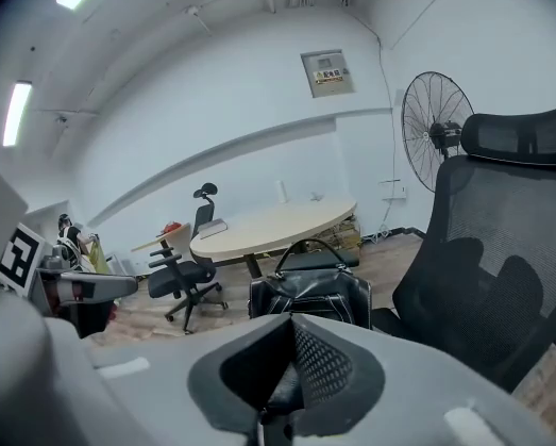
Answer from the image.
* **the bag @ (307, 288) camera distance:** 27 centimetres
